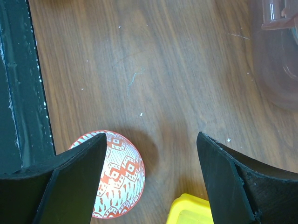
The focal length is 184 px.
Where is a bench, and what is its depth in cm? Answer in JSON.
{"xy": [140, 61], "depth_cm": 29.9}
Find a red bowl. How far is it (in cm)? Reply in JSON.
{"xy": [118, 174], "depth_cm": 28.8}
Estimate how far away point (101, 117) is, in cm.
30.5
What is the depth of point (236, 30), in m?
0.280
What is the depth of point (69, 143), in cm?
31.2
